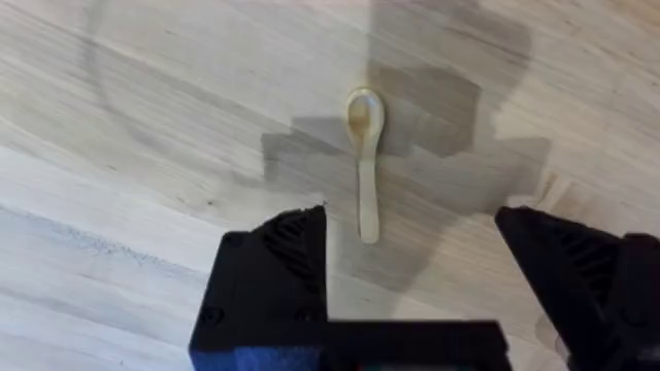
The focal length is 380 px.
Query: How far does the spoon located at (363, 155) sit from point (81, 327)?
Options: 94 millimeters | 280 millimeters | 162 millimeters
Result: 280 millimeters
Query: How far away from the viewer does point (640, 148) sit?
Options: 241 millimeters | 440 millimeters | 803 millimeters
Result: 241 millimeters
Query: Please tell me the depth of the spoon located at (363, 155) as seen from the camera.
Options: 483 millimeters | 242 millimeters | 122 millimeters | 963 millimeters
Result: 242 millimeters
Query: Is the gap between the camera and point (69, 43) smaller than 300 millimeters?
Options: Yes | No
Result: Yes
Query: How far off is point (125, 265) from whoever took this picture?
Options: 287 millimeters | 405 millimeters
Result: 287 millimeters
